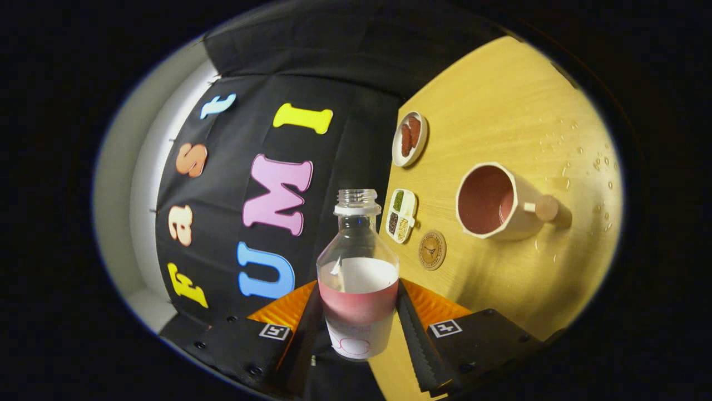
Of the cream cup near (492, 201) and the spot at (290, 328), the more distant from the viewpoint is the cream cup near (492, 201).
Of the oval white dish near (410, 138) and the round wooden coaster near (431, 250), the one sitting further away is the oval white dish.
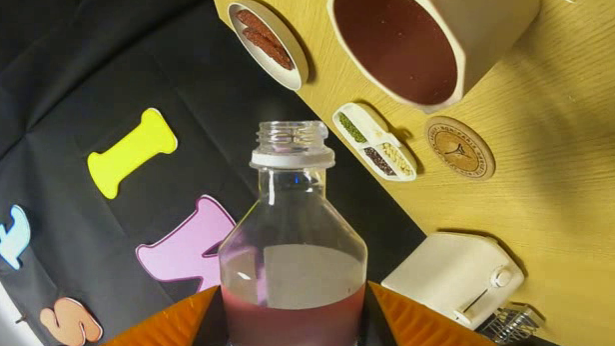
Of the white boxy appliance near (453, 276) and the spot at (572, 245), the more distant from the viewpoint is the white boxy appliance near (453, 276).
Of the spot at (109, 29) and the round brown coaster near (458, 148), the one sitting further away is the spot at (109, 29).
